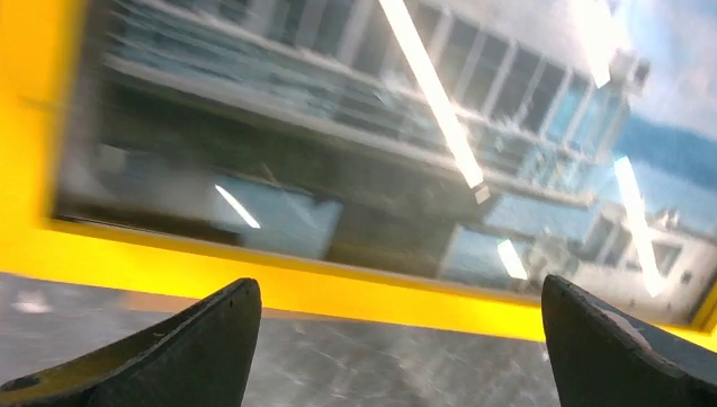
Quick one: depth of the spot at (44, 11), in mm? 163mm
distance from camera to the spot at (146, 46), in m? 0.186m
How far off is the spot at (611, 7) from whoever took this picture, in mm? 222mm
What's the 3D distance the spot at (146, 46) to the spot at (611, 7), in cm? 20.2cm
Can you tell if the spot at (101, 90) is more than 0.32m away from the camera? Nope
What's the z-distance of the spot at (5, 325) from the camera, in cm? 21.2cm
